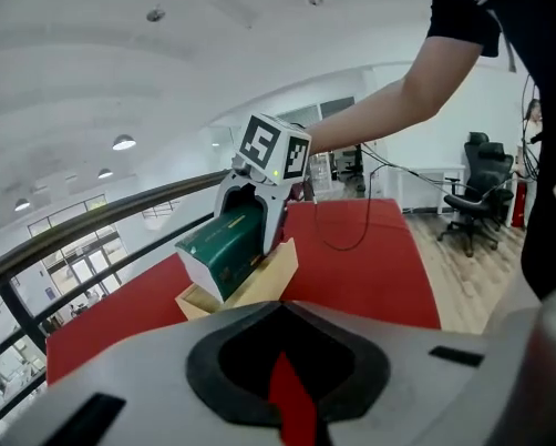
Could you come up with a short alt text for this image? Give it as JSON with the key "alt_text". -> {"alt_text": "Wide-angle view of a person holding a gripper with black-and-white square markers around a green object, above a light wooden box on a red-covered table"}
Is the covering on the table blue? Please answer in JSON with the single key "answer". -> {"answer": "no"}
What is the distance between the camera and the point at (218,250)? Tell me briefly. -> It's 19.6 centimeters away.
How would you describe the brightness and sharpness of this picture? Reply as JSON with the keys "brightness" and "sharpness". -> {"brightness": "bright indoor lighting", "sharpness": "somewhat soft"}
